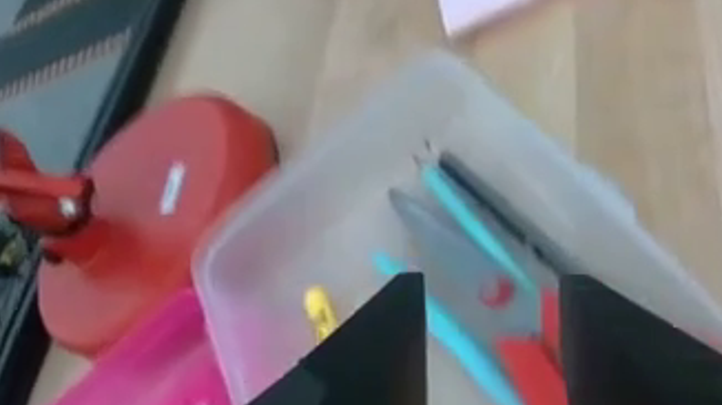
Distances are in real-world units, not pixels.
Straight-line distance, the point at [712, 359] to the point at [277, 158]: 0.30 m.
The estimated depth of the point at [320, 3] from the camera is 0.42 m.
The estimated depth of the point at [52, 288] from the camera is 0.38 m.
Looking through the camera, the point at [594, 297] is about 0.09 m away.
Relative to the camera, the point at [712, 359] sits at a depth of 0.07 m.
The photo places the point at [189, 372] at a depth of 0.31 m.
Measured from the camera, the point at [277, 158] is 0.36 m away.
